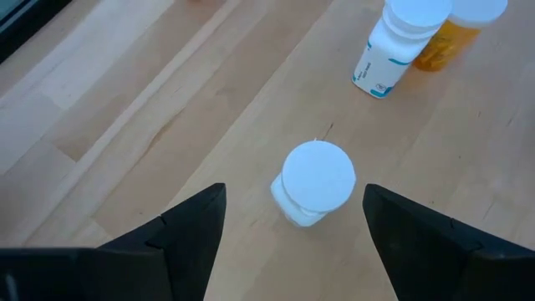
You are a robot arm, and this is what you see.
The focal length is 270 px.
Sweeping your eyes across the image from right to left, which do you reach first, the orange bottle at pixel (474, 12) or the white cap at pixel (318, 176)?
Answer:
The orange bottle
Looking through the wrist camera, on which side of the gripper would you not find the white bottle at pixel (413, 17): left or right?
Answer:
Left
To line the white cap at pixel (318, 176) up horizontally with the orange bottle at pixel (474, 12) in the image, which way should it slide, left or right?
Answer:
Right
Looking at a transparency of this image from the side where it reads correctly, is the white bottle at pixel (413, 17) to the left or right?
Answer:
Right
